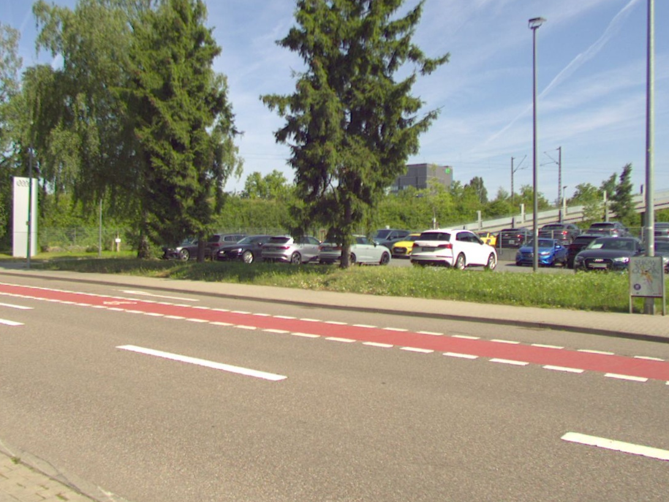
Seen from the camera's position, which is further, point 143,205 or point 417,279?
point 143,205

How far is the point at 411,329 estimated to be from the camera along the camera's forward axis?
1221 cm

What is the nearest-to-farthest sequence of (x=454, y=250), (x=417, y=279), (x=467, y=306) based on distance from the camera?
(x=467, y=306) < (x=417, y=279) < (x=454, y=250)

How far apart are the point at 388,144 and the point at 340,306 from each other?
7.57 meters

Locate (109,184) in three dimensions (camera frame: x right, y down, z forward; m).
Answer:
(-10.39, -3.01, 27.34)

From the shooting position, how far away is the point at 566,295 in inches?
638

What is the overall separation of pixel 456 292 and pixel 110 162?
17825mm

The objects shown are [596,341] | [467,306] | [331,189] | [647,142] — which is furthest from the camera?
[331,189]

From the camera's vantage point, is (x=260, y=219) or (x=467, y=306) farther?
(x=260, y=219)

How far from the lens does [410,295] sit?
17939 mm

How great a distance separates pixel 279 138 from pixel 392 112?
3.84 metres

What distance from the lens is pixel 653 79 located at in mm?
14204

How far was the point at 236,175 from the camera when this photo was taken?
33536 mm

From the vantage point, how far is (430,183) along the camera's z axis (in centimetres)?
4208

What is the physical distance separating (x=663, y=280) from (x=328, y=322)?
7341 mm

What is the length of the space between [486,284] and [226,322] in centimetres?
826

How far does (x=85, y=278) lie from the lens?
2516cm

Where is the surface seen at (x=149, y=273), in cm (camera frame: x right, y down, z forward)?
(-793, 95, 2559)

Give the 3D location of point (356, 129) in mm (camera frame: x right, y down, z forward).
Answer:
(729, -4045, 20882)

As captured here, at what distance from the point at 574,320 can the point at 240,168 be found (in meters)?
23.6

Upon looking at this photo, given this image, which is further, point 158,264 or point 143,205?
point 143,205

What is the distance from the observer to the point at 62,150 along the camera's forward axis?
26.7 meters

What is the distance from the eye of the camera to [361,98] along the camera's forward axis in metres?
20.1
